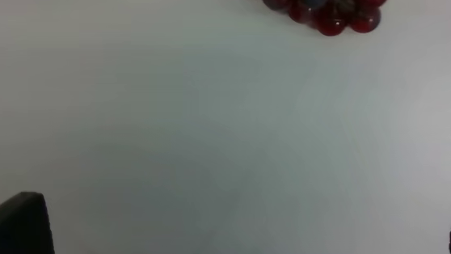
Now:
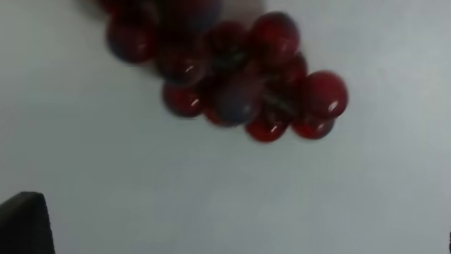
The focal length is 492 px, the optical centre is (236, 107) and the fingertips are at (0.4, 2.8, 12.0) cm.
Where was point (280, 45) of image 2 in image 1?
out of view
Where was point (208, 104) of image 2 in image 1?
out of view
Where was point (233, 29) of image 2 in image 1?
out of view
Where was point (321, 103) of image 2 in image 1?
out of view
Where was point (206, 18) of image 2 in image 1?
out of view
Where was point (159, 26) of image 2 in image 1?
out of view
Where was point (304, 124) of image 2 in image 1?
[358, 20]
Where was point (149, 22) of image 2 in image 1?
out of view
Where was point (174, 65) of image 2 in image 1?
out of view
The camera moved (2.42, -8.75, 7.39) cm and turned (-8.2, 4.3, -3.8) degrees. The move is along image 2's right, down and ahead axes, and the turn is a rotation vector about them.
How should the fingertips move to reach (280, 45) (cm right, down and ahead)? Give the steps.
Match in image 1: out of view, so can't triangulate
Depth by eye ≈ 16.4 cm
Right of the camera = (x - centre x) * depth / focal length = (280 - 236) * 16.4 / 492 = 1.5 cm
Down from the camera = (y - centre y) * depth / focal length = (45 - 107) * 16.4 / 492 = -2.1 cm
From the fingertips = (right, down, depth) - fingertips = (1.5, -2.1, 16.4) - (0.4, 2.8, 12.0) = (1.1, -4.9, 4.4) cm
Is that point where the fingertips would close? no
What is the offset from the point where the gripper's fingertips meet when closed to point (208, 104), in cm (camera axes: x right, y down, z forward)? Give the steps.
Match in image 1: out of view, so can't triangulate
Depth by eye ≈ 16.7 cm
Right of the camera = (x - centre x) * depth / focal length = (208 - 236) * 16.7 / 492 = -1.0 cm
Down from the camera = (y - centre y) * depth / focal length = (104 - 107) * 16.7 / 492 = -0.1 cm
From the fingertips = (right, down, depth) - fingertips = (-1.0, -0.1, 16.7) - (0.4, 2.8, 12.0) = (-1.4, -2.9, 4.7) cm
Is that point where the fingertips would close? no
